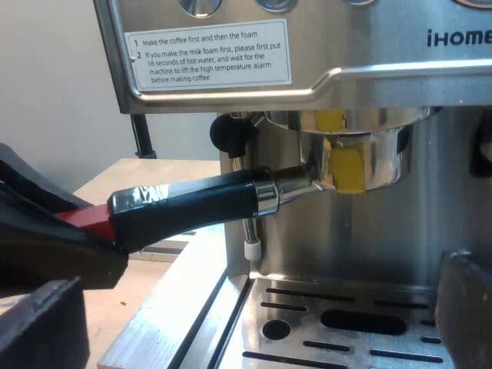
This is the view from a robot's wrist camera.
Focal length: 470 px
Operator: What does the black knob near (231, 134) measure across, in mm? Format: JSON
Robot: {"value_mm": 27}
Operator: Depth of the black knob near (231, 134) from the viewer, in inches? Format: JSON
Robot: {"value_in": 12.5}
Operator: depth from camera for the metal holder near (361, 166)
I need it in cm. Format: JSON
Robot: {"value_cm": 23.8}
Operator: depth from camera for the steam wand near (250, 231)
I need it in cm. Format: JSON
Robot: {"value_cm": 35.2}
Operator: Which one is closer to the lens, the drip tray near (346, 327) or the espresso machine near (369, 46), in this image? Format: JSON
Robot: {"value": "espresso machine"}
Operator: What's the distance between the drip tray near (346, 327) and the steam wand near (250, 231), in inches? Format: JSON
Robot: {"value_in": 3.8}
